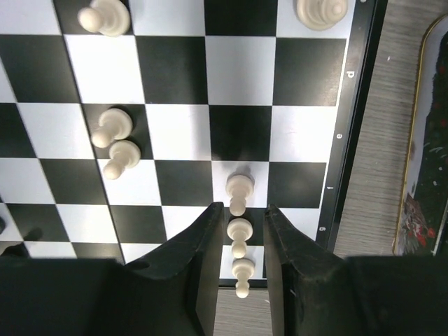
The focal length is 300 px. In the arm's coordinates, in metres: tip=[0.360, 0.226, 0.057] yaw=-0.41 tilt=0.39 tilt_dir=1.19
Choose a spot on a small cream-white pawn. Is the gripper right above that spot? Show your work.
Small cream-white pawn: pixel (239, 183)
Where the gripper would land: (242, 195)
Error right in the image ≈ -0.002 m
Error up in the image ≈ 0.001 m
Image right, in the arm's axes = (cos(yaw), sin(yaw)) = (cos(-0.41), sin(-0.41)) = (0.917, -0.399)
Image up, in the arm's axes = (-sin(yaw), cos(yaw)) = (0.399, 0.917)
Move = error right × image right + error up × image up = -0.002 × (0.917, -0.399) + 0.001 × (0.399, 0.917) = (-0.001, 0.002) m
Target = tip + move = (0.360, 0.226) + (-0.001, 0.002) = (0.359, 0.228) m
Distance to move = √((-0.001)² + 0.002²) = 0.002 m
Lined up (within 0.02 m)? 0.002 < 0.02, so yes
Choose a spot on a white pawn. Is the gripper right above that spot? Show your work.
White pawn: pixel (116, 125)
Where the gripper would land: (242, 195)
Error right in the image ≈ -0.061 m
Error up in the image ≈ 0.037 m
Image right, in the arm's axes = (cos(yaw), sin(yaw)) = (cos(-0.41), sin(-0.41)) = (0.917, -0.399)
Image up, in the arm's axes = (-sin(yaw), cos(yaw)) = (0.399, 0.917)
Move = error right × image right + error up × image up = -0.061 × (0.917, -0.399) + 0.037 × (0.399, 0.917) = (-0.041, 0.058) m
Target = tip + move = (0.360, 0.226) + (-0.041, 0.058) = (0.319, 0.284) m
Distance to move = √((-0.041)² + 0.058²) = 0.071 m
Lined up (within 0.02 m)? 0.071 ≥ 0.02, so no
